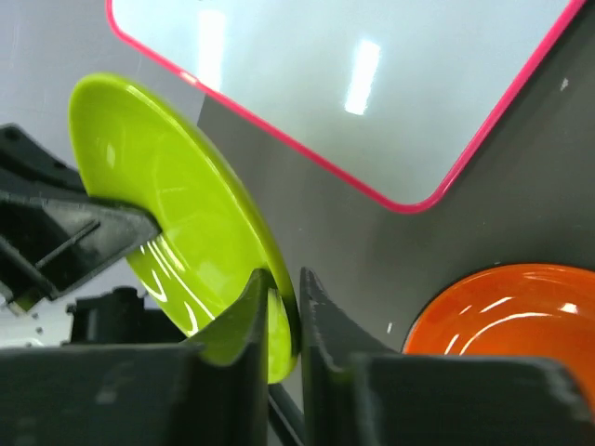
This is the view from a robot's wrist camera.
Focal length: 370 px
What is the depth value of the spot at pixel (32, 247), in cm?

Depth: 20.7 cm.

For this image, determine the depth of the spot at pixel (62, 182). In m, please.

0.212 m or so.

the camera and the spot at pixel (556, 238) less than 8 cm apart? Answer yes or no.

No

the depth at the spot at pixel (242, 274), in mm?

Roughly 168 mm.

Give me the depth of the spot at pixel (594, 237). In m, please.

Roughly 0.179 m.

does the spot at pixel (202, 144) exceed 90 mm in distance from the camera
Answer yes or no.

Yes

